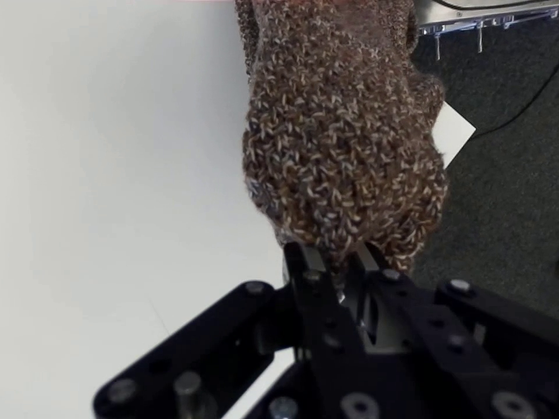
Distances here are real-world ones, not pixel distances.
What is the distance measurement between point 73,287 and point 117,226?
0.11 m

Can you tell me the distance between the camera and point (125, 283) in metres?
0.55

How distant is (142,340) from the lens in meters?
0.57

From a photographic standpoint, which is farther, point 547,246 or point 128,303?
point 547,246

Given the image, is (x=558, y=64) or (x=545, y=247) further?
(x=545, y=247)

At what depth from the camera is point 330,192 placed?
0.499 feet

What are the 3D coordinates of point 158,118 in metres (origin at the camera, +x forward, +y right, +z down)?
(0.515, -0.160, -0.120)

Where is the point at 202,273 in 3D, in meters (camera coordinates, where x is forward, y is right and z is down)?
(0.574, -0.113, 0.094)

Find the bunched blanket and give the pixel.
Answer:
[337,133]

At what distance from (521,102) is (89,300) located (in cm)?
149.1

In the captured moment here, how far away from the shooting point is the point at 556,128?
1480mm

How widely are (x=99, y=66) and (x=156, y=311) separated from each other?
0.34 meters

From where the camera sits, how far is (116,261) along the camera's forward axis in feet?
1.78

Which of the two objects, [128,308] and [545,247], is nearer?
[128,308]

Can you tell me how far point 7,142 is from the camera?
48.6 centimetres

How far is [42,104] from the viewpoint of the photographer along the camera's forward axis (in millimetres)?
486

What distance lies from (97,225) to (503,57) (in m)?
1.40

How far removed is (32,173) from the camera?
0.50m

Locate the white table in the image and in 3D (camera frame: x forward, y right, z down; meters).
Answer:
(58, 174), at (0.505, -0.291, -0.046)
